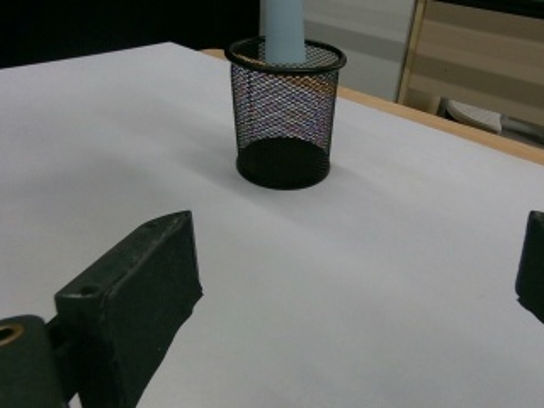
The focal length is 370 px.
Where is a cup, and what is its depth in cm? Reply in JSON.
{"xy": [284, 116], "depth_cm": 26.7}
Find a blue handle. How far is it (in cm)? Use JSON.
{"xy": [283, 29], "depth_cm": 25.7}
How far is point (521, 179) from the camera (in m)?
0.350
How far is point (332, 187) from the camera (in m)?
0.311
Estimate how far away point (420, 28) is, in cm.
137.4
